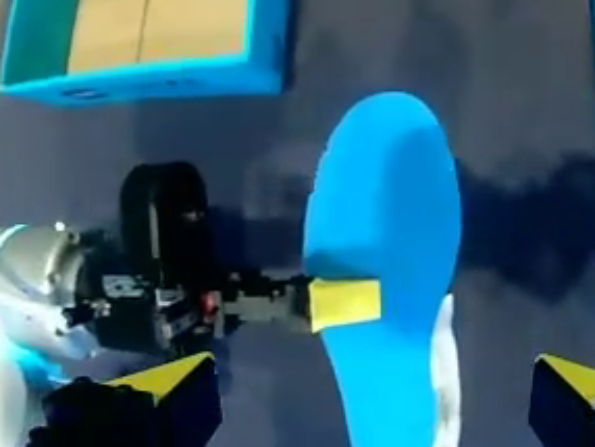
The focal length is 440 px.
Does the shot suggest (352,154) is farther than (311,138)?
No

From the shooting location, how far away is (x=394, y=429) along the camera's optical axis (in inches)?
10.55

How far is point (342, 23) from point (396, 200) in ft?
1.17

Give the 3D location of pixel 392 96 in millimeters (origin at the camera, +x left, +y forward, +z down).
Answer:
(-54, 245, -75)

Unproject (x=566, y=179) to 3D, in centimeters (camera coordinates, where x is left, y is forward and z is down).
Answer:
(-32.9, 46.4, -5.2)

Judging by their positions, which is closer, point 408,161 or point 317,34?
point 408,161

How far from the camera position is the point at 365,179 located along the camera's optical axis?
24.2cm

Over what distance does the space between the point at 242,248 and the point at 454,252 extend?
1.184ft

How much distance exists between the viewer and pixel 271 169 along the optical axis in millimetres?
542

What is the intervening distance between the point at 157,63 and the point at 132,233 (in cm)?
24.5

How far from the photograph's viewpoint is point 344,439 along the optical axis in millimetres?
556

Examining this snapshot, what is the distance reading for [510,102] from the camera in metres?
0.47

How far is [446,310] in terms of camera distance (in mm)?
456

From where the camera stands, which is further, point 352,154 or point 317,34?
point 317,34

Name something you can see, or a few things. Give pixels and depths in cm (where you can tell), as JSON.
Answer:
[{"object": "shoe", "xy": [435, 410]}, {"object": "insole", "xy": [379, 233], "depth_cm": 24.0}]

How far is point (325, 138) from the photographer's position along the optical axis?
0.52m

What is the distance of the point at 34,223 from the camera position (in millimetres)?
639

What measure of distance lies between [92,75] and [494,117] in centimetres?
47.2
